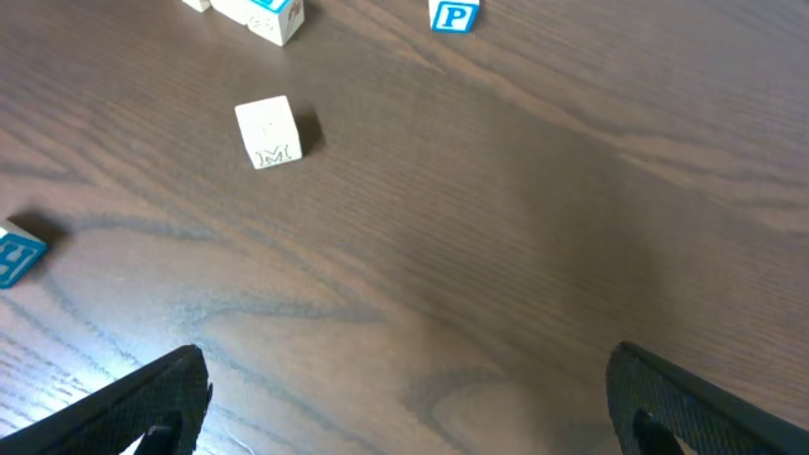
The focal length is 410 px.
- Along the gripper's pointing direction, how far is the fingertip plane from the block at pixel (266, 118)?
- 17.1 centimetres
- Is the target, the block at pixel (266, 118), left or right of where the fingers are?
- Left
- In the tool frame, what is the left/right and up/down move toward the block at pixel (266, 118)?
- Left by 8.0 centimetres, then up by 2.9 centimetres
